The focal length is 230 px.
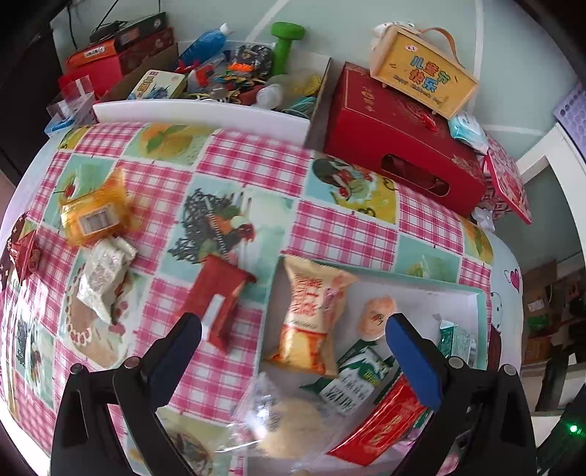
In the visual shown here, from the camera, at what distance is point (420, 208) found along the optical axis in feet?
0.871

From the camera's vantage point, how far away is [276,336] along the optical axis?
185 millimetres

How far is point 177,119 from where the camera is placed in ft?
0.838

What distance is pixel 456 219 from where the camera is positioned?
279 millimetres

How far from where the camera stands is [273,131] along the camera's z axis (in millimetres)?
268

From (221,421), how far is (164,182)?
0.260m

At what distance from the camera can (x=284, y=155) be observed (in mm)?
253

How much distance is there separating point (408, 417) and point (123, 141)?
18.82 inches

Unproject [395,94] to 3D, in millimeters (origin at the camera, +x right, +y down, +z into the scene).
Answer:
(208, -318, 337)

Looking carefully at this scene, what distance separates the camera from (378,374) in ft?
0.573

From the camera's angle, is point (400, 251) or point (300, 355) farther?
point (400, 251)

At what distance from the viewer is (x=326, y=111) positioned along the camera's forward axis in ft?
1.337

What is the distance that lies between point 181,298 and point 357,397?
18.9cm

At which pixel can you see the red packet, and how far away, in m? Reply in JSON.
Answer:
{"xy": [219, 300], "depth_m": 0.180}

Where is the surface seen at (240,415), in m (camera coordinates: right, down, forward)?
(-0.037, 0.118, 0.127)

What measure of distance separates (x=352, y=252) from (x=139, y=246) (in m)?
0.232

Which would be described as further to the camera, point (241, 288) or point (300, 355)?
point (241, 288)

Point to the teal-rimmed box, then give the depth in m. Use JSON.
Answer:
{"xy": [479, 293], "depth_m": 0.232}

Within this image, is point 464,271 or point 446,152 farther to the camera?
point 446,152
